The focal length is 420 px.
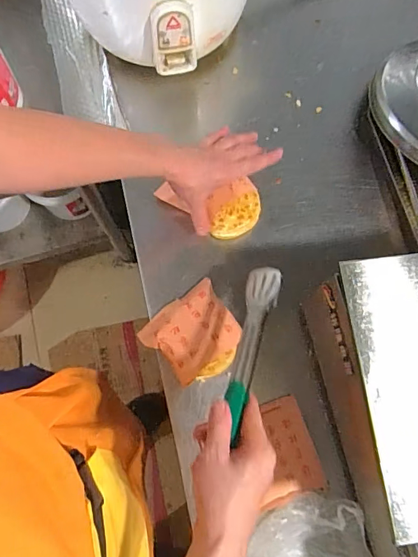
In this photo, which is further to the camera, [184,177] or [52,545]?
[184,177]

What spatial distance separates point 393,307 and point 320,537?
341mm

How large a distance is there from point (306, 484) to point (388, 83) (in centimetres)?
63.3

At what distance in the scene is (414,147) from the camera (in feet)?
2.043

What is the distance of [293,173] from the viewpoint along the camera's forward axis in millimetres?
697

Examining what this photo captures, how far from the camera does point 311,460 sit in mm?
562

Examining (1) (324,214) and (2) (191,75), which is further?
(2) (191,75)

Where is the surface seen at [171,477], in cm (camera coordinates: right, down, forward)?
(-11.5, 60.7, 127.7)

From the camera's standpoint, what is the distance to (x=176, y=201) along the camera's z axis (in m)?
0.640

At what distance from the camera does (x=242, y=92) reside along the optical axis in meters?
0.728

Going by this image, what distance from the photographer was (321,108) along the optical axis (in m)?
0.716

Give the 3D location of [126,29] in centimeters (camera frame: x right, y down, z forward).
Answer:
(-12.4, -37.4, 62.9)

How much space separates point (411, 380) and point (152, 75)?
64.3 centimetres

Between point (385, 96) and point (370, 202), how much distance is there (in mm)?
181

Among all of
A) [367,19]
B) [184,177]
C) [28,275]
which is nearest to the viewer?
[184,177]

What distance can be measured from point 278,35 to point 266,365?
0.575m

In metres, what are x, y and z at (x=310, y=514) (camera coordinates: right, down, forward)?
(0.128, 0.296, 0.525)

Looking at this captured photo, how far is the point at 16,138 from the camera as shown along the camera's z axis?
0.378 m

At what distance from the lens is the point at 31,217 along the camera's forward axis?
3.698 ft

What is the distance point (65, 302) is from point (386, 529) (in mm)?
1169

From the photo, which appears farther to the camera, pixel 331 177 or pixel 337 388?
pixel 331 177

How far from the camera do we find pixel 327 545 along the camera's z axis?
552 millimetres

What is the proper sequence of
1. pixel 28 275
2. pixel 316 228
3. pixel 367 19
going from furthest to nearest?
pixel 28 275 → pixel 367 19 → pixel 316 228
